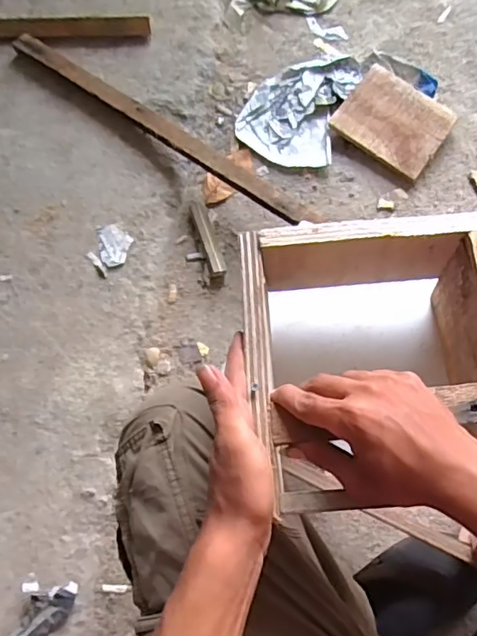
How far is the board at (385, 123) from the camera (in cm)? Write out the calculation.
Edge pixels: (351, 92), (437, 151)
True span ≈ 18.2 cm
Span in pixels = √((437 − 351)² + (151 − 92)²) = 104 px
Focal length ≈ 540 px
Depth = focal length × true span / span in pixels = 540 × 18.2 / 104 = 94.5 cm
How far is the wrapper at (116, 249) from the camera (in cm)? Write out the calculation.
Edge pixels: (114, 223), (114, 268)
True span ≈ 7.1 cm
Span in pixels = 268 − 223 = 45 px
Depth = focal length × true span / span in pixels = 540 × 7.1 / 45 = 85.2 cm
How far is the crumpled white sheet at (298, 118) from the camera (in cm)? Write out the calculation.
Edge pixels: (236, 138), (359, 62)
True span ≈ 25.5 cm
Span in pixels = √((359 − 236)² + (138 − 62)²) = 145 px
Depth = focal length × true span / span in pixels = 540 × 25.5 / 145 = 95.0 cm
